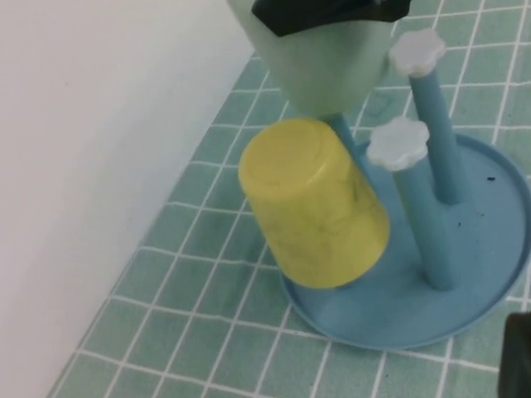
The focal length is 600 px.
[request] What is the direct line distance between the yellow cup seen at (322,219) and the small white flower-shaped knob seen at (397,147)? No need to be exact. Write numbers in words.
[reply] Fifty-five millimetres.
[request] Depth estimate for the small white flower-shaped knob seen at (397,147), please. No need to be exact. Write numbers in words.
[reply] Two hundred ninety-one millimetres.
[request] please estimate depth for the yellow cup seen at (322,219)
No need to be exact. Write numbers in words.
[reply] Three hundred thirteen millimetres.
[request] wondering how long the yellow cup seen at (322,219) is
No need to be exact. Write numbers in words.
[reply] Ninety-nine millimetres.
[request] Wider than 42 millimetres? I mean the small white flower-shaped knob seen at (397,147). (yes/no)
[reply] No.
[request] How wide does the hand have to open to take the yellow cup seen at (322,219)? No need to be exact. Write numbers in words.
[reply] Sixty-three millimetres.
